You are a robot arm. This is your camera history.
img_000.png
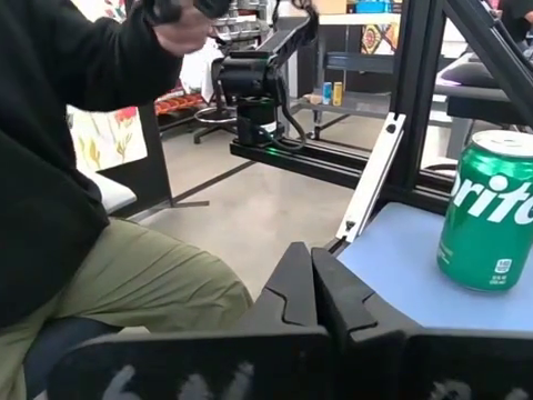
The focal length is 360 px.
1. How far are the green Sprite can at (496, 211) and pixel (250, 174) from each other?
Approximately 223.3 centimeters.
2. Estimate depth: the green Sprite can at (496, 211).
Depth: 25.6 centimeters.
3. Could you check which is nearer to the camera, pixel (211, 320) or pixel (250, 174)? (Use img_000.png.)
Closer: pixel (211, 320)
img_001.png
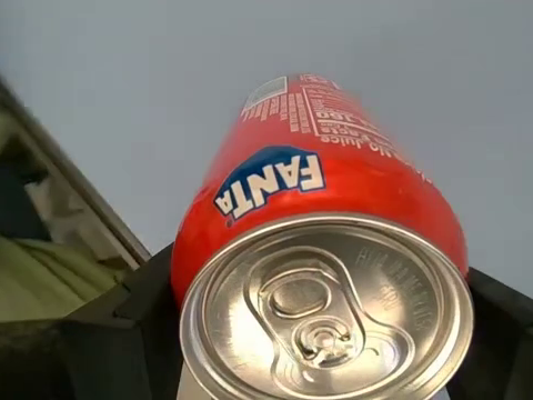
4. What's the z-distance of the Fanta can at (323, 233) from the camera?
It's roughly 6.3 centimeters from the lens.
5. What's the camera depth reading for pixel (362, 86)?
Approximately 21.8 centimeters.
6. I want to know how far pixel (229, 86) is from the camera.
I'd estimate 23.6 centimeters.
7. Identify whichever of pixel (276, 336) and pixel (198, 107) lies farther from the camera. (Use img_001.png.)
Pixel (198, 107) is more distant.
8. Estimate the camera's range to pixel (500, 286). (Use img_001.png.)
Depth: 7.7 centimeters.
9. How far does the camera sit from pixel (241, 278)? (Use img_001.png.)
Maybe 6.7 centimeters.
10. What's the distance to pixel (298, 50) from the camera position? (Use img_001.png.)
Maybe 22.2 centimeters.
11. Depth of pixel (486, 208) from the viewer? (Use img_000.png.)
Depth: 25.9 centimeters.
